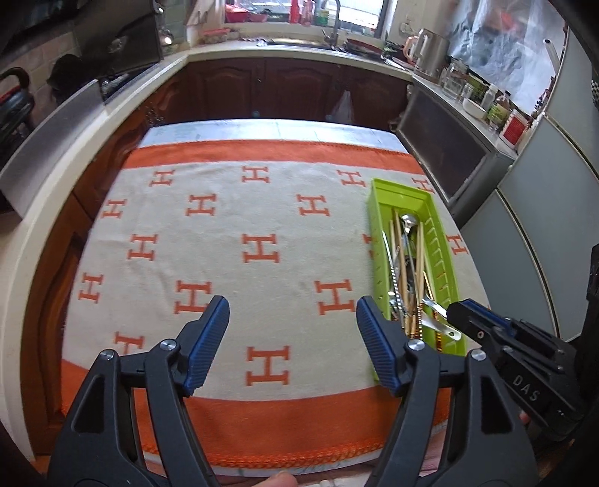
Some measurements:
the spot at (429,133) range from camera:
32.5 inches
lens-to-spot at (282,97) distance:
37.1 inches
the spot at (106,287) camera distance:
9.3 inches
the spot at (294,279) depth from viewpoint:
11.2 inches
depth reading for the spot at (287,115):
40.4 inches
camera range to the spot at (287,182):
15.1 inches
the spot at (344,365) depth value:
8.9 inches
